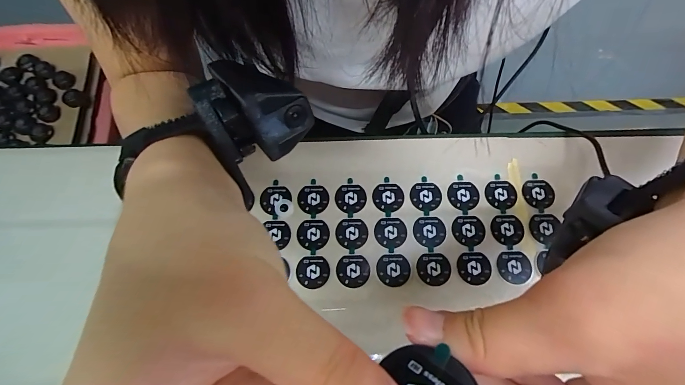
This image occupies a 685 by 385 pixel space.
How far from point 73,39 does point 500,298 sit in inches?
32.22

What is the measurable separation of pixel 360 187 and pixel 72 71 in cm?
54.8

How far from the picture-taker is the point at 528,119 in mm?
1131

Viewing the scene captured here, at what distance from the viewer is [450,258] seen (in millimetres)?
229

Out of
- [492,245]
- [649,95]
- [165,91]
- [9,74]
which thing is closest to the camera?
[492,245]

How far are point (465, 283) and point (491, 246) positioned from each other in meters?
0.04

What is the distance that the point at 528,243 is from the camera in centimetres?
23.3

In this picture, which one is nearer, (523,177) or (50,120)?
(523,177)

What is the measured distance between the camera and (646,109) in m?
1.14

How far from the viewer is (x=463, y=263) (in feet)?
0.75

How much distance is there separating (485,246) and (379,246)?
0.256 ft

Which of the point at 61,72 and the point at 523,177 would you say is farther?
the point at 61,72

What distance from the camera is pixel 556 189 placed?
24.5cm

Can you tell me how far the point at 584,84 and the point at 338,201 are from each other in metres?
1.16

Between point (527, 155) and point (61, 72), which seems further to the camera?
point (61, 72)

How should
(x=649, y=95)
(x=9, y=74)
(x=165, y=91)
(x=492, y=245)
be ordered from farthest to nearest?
(x=649, y=95) > (x=9, y=74) > (x=165, y=91) > (x=492, y=245)

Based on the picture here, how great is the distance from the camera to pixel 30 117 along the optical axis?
48.3 centimetres

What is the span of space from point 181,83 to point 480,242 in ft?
0.90

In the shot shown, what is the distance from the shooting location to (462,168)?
250 millimetres

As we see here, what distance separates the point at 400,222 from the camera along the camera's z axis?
23.7 cm

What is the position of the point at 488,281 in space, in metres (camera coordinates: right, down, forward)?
(0.105, 0.064, 0.225)

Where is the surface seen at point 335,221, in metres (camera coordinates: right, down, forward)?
(-0.005, 0.022, 0.238)

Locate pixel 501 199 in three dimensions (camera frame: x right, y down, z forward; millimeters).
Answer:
(123, 6, 242)
